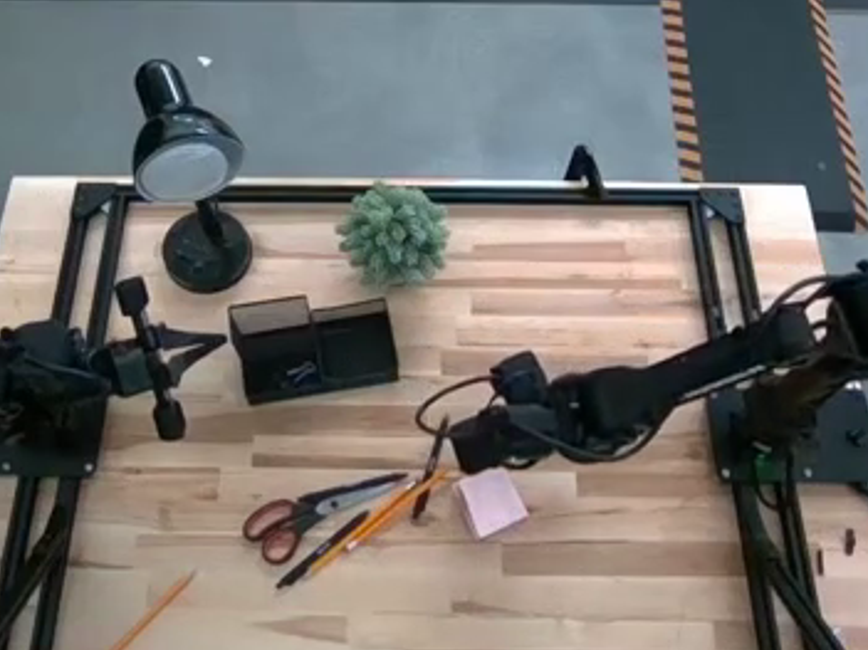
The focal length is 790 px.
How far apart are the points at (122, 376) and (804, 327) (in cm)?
64.7
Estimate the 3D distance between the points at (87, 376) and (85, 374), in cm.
0.4
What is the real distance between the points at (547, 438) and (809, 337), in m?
0.262
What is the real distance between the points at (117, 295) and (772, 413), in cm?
73.9
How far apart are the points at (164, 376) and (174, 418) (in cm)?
4.8
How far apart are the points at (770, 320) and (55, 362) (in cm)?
66.9
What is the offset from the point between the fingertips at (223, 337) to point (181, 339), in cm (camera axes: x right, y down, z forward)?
-4.2, 0.2, -2.5
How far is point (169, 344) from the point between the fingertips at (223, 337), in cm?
6.5
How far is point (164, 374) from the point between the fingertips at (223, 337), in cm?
7.9
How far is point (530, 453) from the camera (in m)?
0.804
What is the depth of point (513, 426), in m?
0.782
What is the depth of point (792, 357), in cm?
66.1
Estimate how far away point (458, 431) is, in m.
0.897
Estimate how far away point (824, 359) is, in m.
0.669
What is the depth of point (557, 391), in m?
0.819
